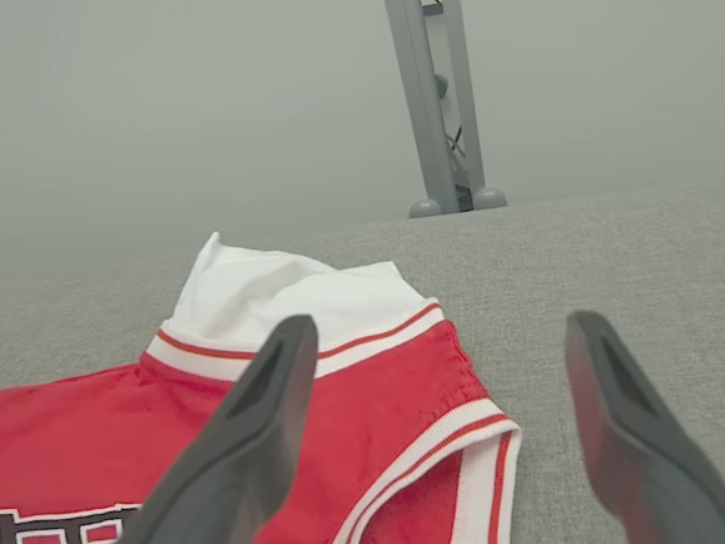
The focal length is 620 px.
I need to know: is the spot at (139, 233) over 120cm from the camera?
no
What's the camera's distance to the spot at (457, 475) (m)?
roughly 0.228m
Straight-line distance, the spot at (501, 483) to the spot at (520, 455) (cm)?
roughly 1.9cm
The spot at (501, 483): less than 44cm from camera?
yes
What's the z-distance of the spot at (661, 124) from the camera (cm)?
roughly 64.6cm
